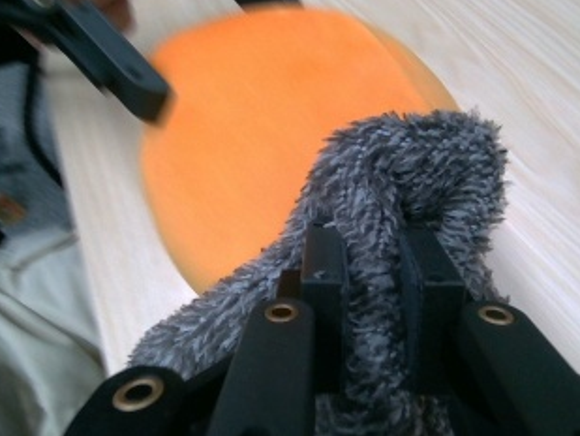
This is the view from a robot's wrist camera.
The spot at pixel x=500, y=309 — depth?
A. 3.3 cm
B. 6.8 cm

B. 6.8 cm

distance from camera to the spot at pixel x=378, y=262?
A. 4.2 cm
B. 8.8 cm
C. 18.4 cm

B. 8.8 cm

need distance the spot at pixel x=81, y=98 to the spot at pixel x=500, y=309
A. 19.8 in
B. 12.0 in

B. 12.0 in

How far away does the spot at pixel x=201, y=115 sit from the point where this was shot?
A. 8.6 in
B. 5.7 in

B. 5.7 in

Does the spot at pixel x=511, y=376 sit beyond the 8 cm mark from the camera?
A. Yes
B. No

B. No

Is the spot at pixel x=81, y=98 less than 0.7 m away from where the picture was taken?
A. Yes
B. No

A. Yes

